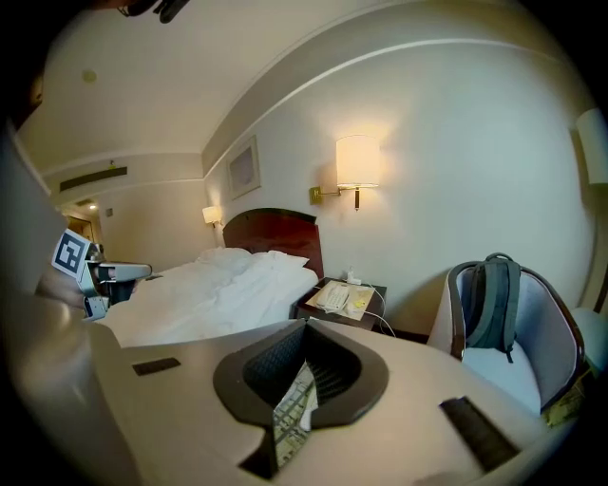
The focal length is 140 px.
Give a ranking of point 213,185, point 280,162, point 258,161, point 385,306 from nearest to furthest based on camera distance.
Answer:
point 385,306 → point 280,162 → point 258,161 → point 213,185

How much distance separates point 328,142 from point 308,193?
41.3cm

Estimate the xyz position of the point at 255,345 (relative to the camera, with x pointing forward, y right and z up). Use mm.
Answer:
(68, -28, -54)

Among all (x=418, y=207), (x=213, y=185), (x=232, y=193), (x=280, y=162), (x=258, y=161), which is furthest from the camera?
(x=213, y=185)

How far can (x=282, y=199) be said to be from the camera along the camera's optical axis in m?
1.31

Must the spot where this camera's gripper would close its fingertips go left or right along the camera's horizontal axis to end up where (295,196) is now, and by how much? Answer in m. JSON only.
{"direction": "left", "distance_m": 0.077}

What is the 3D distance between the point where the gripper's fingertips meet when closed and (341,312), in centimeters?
73.4

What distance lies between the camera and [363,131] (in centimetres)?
73.6

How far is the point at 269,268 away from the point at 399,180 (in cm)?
103.2

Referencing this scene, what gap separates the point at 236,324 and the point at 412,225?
111.2 centimetres

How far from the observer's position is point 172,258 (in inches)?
84.38

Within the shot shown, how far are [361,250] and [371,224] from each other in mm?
197

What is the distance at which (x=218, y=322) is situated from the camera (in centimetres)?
58.9

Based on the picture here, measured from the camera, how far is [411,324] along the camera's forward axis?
2.815 ft

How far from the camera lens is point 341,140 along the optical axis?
0.64 m

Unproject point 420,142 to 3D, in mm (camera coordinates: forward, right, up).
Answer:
(570, 647, 587)

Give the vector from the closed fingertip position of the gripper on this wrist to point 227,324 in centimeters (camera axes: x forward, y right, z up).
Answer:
(48.9, -37.2, -32.4)

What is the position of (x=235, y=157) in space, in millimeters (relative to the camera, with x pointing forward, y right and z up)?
(1622, -944, 1203)

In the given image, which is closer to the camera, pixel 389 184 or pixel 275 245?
pixel 389 184

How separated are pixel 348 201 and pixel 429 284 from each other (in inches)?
30.66

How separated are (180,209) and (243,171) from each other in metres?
1.82

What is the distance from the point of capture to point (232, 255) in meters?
1.50

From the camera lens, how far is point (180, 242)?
2.26 metres

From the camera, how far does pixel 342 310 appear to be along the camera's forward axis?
2.459 feet

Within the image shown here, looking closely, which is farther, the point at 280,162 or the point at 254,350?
the point at 280,162

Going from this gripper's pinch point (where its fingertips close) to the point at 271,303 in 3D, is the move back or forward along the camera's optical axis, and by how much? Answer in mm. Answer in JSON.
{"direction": "forward", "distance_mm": 704}
